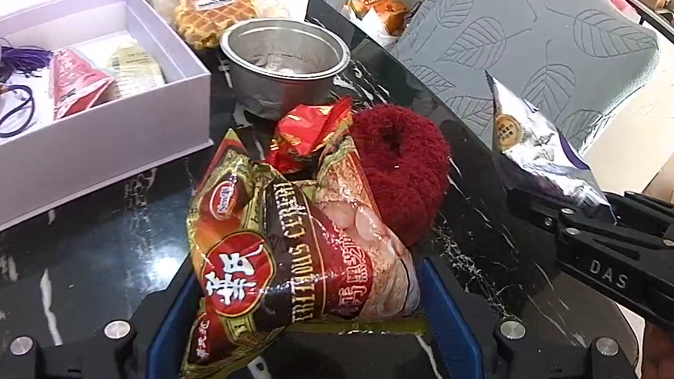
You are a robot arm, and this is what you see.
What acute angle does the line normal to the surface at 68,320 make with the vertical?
0 deg
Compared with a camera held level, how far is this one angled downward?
46 deg
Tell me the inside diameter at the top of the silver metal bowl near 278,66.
90 mm
